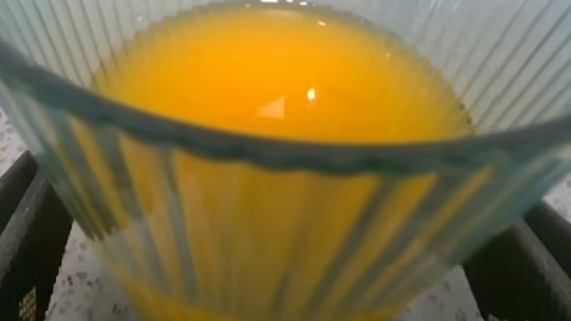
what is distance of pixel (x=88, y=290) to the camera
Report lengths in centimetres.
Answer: 12.7 centimetres
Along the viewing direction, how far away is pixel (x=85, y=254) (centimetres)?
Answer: 13.4 centimetres
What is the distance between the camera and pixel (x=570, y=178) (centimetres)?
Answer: 17.6 centimetres
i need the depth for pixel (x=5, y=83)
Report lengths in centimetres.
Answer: 3.8 centimetres
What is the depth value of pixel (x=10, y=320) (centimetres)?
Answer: 7.3 centimetres
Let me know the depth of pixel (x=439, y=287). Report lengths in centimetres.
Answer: 14.3 centimetres
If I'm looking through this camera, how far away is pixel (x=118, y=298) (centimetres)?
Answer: 12.7 centimetres
